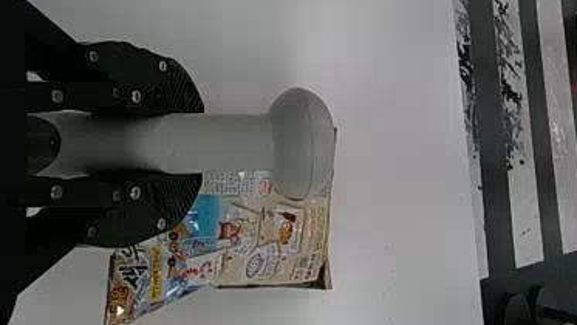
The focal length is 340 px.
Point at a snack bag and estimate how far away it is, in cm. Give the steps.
Position in the image: (246, 240)
Edge pixels: (110, 260), (328, 220)
Apparent span = √((328 - 110)² + (260 - 220)²) = 222 px
Physical span ≈ 18.6 cm
Depth = focal length · physical span / apparent span = 340 · 18.6 / 222 = 28.5 cm
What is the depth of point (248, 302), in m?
0.33
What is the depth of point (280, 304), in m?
0.34
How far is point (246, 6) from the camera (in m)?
0.37
